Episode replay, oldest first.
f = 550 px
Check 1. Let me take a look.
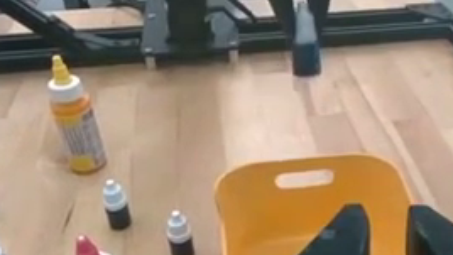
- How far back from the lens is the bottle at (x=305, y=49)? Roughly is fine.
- The bottle at (x=305, y=49) sits about 35 centimetres away.
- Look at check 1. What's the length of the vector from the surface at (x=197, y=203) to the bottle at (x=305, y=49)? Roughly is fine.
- Around 22 centimetres, point to point.
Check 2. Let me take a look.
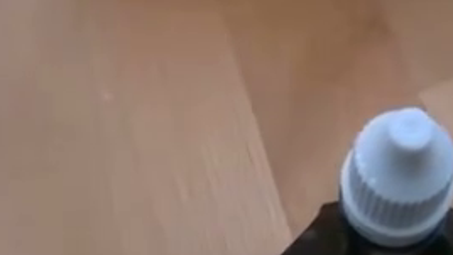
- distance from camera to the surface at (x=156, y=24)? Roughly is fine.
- It's about 19 centimetres away.
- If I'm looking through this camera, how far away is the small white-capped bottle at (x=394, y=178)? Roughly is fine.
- About 8 centimetres.
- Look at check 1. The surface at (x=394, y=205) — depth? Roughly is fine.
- Looks like 42 centimetres.
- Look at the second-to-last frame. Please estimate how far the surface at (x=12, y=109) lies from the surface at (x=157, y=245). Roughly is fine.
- About 30 centimetres.
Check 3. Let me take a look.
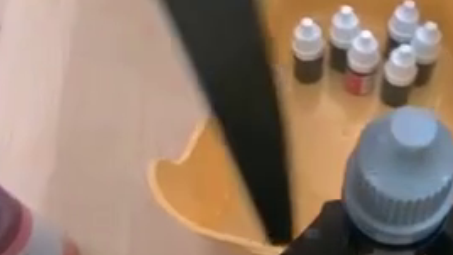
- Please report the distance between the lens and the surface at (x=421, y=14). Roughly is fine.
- Somewhere near 33 centimetres.
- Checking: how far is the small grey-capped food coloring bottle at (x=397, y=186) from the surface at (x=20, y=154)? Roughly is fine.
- That's roughly 31 centimetres.
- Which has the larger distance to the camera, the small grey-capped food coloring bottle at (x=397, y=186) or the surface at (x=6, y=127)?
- The surface at (x=6, y=127) is farther.
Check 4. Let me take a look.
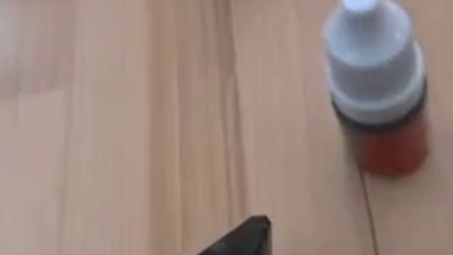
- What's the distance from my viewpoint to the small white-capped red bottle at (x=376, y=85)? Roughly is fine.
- It's 9 centimetres away.
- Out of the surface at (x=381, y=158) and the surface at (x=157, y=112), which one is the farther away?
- The surface at (x=157, y=112) is more distant.
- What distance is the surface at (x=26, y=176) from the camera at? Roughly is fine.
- That's 15 centimetres.
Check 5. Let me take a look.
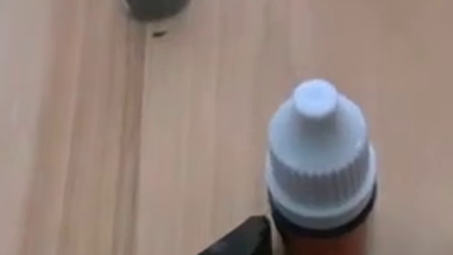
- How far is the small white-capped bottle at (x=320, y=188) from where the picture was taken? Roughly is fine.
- 8 centimetres from the camera.
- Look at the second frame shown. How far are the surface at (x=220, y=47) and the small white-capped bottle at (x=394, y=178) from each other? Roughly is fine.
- 11 centimetres
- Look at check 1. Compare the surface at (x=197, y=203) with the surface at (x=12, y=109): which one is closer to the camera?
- The surface at (x=197, y=203), by the look of it.
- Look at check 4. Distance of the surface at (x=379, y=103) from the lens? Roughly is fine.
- Close to 9 centimetres.
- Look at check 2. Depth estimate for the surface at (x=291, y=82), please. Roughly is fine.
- Maybe 17 centimetres.
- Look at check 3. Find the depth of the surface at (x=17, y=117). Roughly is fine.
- It's 36 centimetres away.
